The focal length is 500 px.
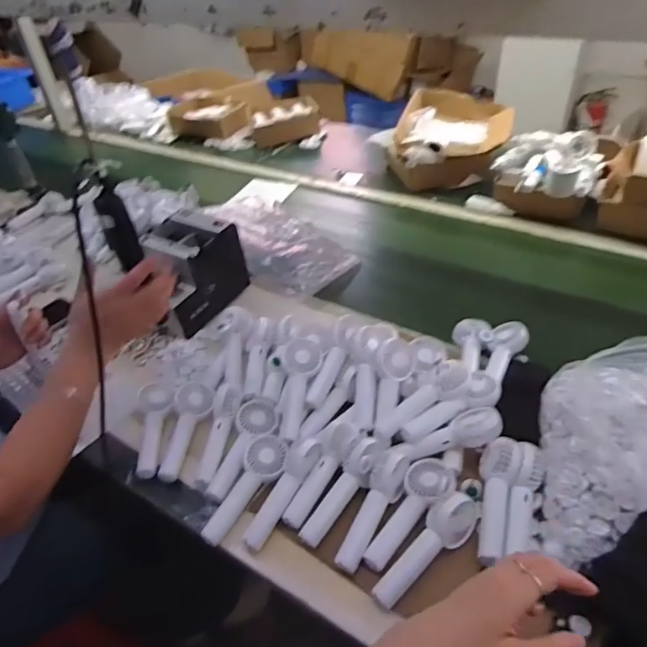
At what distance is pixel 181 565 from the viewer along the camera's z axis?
3.396 ft

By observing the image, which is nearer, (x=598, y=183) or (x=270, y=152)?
(x=598, y=183)

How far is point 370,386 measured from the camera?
0.673m

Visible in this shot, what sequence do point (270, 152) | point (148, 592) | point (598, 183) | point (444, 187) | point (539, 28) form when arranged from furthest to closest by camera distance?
point (270, 152) > point (444, 187) > point (598, 183) > point (148, 592) > point (539, 28)

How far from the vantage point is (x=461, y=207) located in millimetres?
1127

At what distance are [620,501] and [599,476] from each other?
0.029m

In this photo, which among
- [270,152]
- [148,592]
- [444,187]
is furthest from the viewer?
[270,152]

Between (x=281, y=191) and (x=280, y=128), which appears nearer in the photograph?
(x=281, y=191)

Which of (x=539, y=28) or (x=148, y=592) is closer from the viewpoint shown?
(x=539, y=28)

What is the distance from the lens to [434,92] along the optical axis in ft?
4.258

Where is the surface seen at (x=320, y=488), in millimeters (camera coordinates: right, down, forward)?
(-4, 199, 604)

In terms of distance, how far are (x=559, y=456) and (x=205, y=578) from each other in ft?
2.775

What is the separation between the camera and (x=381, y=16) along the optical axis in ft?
1.913

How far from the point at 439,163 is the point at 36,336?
912mm

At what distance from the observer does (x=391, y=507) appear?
578mm

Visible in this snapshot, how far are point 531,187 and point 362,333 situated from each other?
1.929ft

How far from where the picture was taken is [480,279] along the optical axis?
3.407 feet

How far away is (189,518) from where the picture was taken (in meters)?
0.614

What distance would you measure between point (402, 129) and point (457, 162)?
166 millimetres

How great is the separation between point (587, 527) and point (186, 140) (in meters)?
1.517

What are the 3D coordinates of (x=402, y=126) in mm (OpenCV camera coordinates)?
(195, -489, 1239)

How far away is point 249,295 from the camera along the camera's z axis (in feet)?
3.101

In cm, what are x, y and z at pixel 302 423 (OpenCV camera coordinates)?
(-2.9, 13.4, 67.3)
